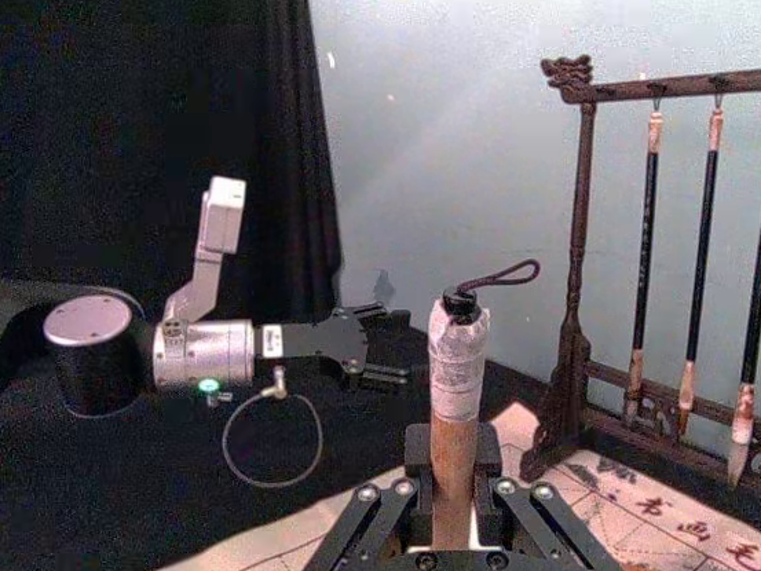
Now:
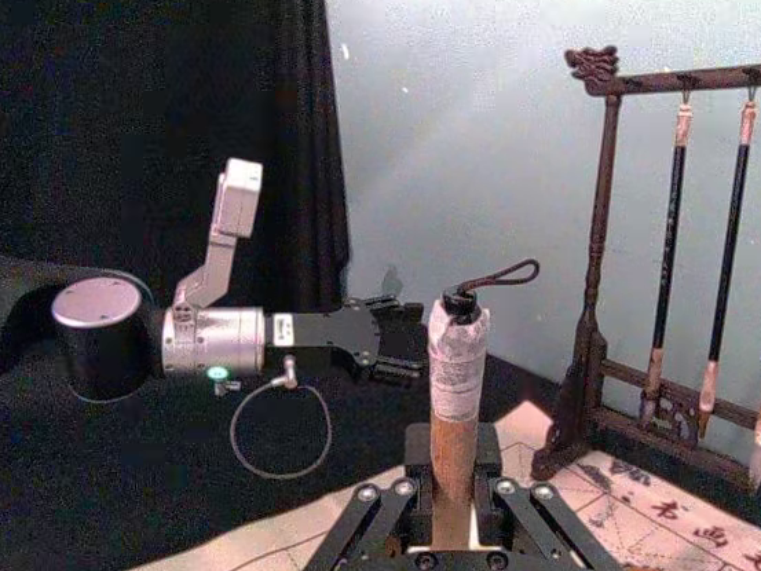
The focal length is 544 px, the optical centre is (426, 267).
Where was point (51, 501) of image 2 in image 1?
[46, 515]
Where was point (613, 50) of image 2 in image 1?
[586, 59]
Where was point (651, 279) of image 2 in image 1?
[630, 282]
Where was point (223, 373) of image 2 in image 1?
[215, 385]
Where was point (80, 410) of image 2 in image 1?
[73, 426]
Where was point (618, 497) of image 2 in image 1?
[604, 495]
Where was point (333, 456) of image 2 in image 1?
[324, 463]
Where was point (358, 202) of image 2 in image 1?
[347, 209]
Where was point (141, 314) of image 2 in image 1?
[131, 330]
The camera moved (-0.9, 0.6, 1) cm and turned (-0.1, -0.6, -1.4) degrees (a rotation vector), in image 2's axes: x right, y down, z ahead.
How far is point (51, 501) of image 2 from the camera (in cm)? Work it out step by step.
Match in image 1: (46, 515)
Lens distortion: small
With the camera's turn undone = (46, 515) rotated by (0.1, 0.6, 1.4) degrees = (49, 503)
Parallax in x = 49 - 51 = -2 px, too small to triangulate
Estimated depth ~ 44.0 cm
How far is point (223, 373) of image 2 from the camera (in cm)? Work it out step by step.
Match in image 1: (215, 385)
Lens distortion: small
With the camera's turn undone = (215, 385) rotated by (0.1, 0.6, 1.4) degrees = (219, 378)
Parallax in y = 378 - 373 = 5 px, too small to triangulate
Estimated depth ~ 43.5 cm
